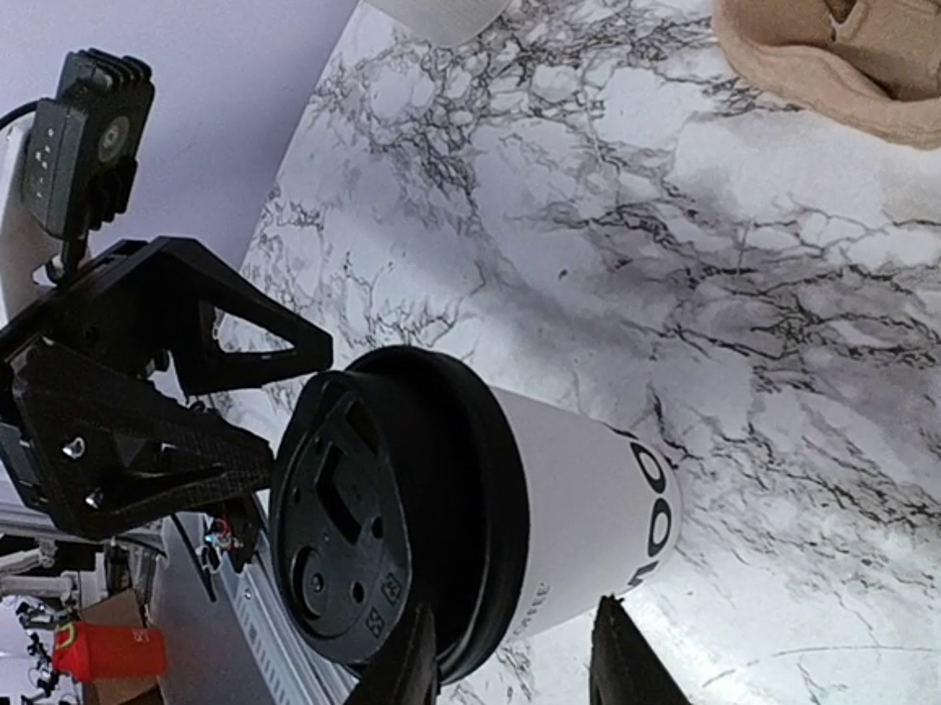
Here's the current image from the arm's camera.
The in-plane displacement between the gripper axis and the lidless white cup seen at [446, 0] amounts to 3.9 centimetres to the left and 15.1 centimetres up.
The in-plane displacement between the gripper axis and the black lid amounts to 2.1 centimetres to the left and 1.8 centimetres up.
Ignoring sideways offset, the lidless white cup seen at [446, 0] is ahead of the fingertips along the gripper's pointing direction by 32.1 centimetres.
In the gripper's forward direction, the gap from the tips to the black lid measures 1.8 centimetres.
